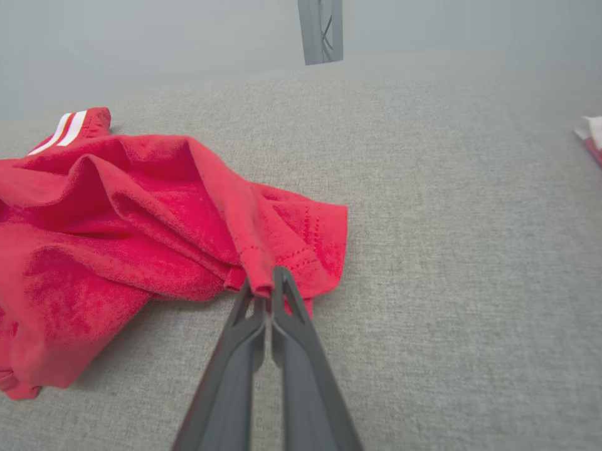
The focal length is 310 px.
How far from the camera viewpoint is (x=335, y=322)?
13.1cm

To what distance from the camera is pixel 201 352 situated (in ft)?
0.42

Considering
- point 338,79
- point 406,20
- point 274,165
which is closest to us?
point 274,165

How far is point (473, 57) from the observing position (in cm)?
28.2

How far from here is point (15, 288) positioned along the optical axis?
0.09 meters

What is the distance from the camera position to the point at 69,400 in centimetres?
12.1

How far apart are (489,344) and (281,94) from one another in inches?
9.44

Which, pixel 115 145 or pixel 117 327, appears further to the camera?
pixel 115 145

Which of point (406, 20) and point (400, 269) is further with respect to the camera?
point (406, 20)

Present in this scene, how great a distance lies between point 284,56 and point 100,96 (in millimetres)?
413

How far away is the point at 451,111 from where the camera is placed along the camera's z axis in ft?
0.73

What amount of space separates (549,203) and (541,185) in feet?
0.04

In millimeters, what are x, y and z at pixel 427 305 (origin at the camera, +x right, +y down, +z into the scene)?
(51, 33, 132)

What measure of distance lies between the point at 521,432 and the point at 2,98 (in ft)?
3.34

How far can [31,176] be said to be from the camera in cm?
13.0

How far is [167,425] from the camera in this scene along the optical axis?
11.2cm

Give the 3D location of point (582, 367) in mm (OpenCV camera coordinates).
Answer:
(100, 50, 114)

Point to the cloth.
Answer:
(71, 237)
